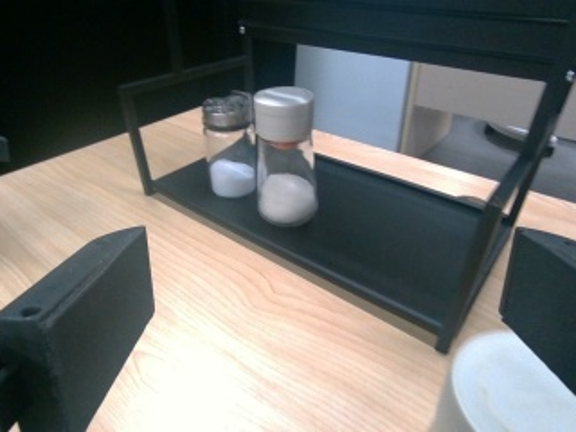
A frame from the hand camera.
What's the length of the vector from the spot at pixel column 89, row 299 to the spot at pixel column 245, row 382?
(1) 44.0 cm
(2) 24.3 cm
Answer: 2
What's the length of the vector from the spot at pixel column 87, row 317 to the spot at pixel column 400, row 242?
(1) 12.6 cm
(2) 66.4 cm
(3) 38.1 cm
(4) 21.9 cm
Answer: 3
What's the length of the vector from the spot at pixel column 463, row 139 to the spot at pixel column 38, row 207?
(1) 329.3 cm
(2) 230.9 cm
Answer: 2
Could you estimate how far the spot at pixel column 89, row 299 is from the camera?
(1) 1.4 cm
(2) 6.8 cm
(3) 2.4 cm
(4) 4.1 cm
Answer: 2
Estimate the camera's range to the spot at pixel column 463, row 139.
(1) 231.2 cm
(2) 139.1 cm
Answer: 1
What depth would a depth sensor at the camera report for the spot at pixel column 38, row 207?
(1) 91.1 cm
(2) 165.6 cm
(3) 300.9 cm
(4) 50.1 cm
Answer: 4
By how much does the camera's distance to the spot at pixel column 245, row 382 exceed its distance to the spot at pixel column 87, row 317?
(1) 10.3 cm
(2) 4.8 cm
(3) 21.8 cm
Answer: 3
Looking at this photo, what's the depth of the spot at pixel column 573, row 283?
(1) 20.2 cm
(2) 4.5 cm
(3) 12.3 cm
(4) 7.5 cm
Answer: 4
